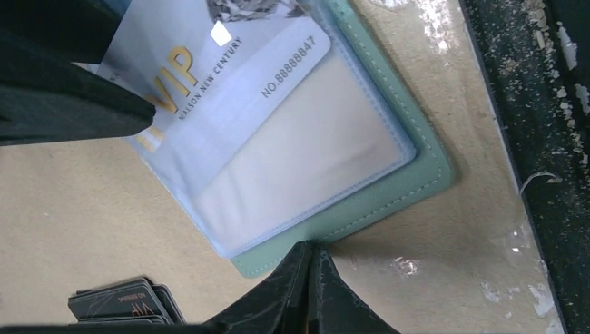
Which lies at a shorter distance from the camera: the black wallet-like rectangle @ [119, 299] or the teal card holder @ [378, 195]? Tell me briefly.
The teal card holder sits closer.

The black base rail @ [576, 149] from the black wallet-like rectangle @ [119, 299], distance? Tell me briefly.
About 0.230 meters.

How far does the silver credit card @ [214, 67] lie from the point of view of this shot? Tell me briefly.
I'd estimate 0.128 meters.

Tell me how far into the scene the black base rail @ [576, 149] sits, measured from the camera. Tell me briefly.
Approximately 0.100 meters.

